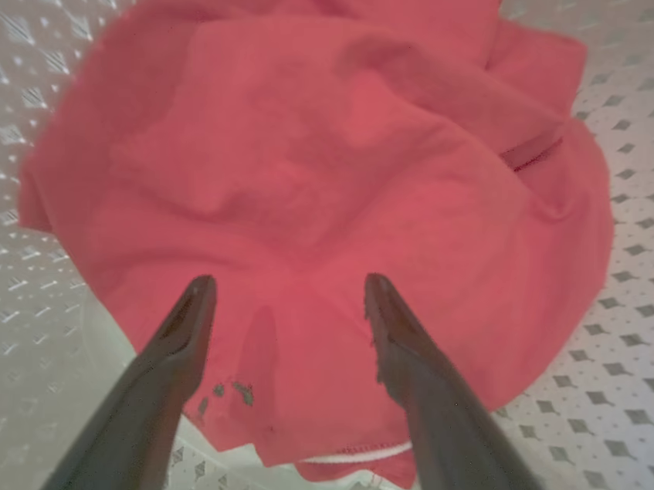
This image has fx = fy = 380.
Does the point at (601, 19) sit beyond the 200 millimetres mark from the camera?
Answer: no
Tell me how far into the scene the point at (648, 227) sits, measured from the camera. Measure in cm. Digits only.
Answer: 16
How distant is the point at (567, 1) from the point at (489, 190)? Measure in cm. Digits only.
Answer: 7
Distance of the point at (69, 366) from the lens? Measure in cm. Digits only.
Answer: 14
